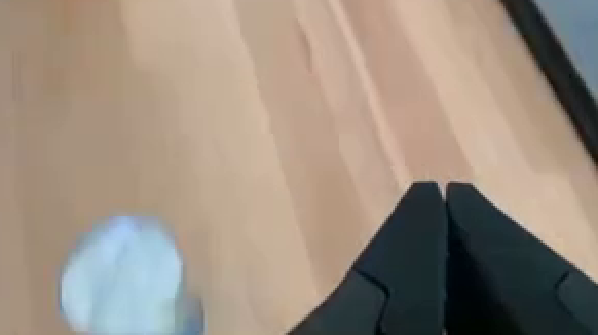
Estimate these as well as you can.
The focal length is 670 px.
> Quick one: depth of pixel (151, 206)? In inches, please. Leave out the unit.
20.1
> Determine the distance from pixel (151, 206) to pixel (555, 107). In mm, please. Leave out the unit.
336
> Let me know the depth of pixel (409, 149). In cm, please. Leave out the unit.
53.0
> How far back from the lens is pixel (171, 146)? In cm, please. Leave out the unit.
53.3
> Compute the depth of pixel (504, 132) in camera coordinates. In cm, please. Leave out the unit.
53.4
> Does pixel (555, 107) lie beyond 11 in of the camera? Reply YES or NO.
YES
